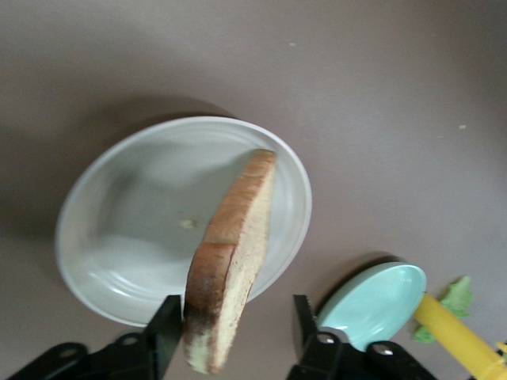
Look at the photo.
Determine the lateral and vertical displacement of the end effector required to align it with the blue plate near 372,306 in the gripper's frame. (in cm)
To line the gripper up with the blue plate near 372,306 in its own frame, it should move 19.9 centimeters to the right and 15.0 centimeters down.
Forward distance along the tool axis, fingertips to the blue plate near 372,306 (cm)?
32.0 centimeters or so.
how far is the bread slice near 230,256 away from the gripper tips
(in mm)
Close to 34 millimeters.
